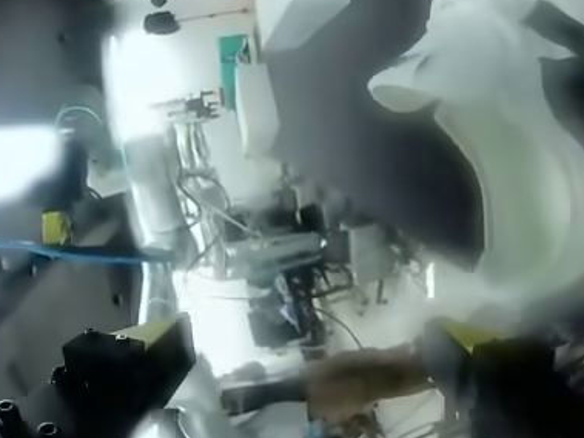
Pixel <87, 284>: more than 6.9 metres from the lens or not? (Y/N) N.
is pixel <270, 299> behind pixel <518, 168> depth-wise
(Y/N) Y.
What's the distance between pixel <344, 82> and pixel <87, 284>? Tell me briefly. roughly 3.80 metres
